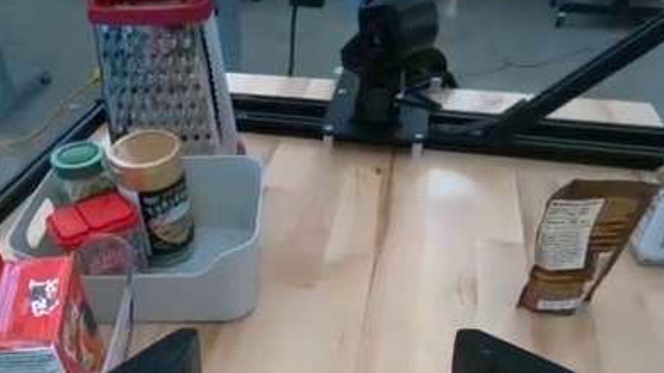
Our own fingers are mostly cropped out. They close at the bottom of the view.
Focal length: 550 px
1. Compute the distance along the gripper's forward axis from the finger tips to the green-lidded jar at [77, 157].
37 cm.
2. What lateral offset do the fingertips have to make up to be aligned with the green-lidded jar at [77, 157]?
I'd say 18 cm left.
